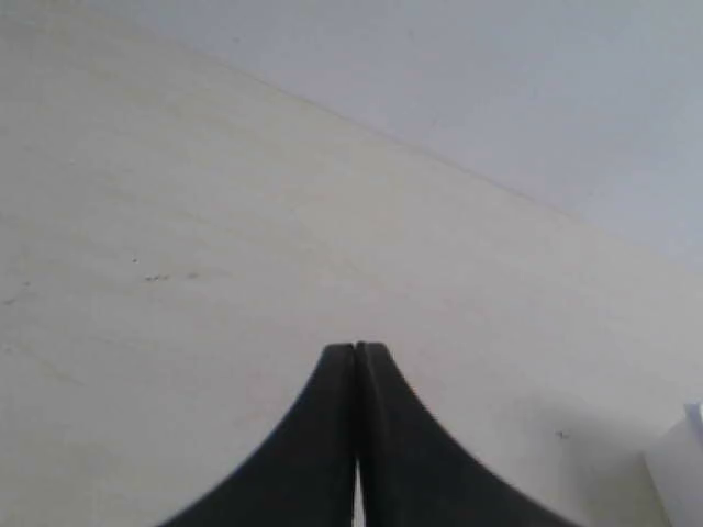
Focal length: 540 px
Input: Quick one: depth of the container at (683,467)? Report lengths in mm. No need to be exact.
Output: 403 mm
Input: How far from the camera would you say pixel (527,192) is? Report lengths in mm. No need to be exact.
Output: 736 mm
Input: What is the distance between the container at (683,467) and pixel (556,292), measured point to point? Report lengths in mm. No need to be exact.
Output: 214 mm
